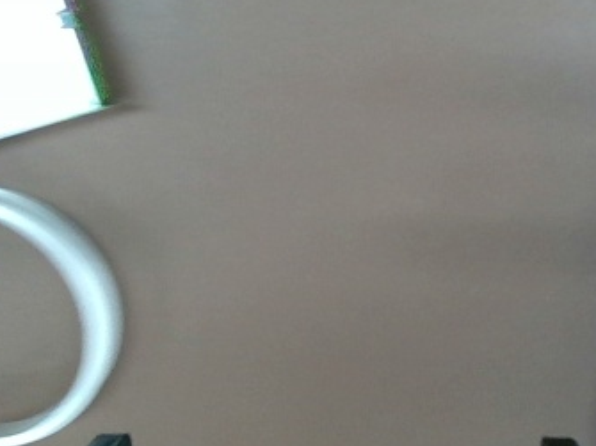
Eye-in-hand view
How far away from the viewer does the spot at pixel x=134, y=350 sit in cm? Roughly 44.8 centimeters
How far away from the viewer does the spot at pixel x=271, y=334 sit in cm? Roughly 44.1 centimeters
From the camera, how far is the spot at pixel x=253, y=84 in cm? Roughly 40.0 centimeters
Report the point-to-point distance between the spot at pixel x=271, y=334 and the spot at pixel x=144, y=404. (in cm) Roughly 9.4 centimeters
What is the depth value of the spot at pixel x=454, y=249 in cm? Roughly 42.2 centimeters
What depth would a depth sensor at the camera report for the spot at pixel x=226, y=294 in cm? Roughly 43.5 centimeters
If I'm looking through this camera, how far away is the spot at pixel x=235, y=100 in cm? Roughly 40.3 centimeters
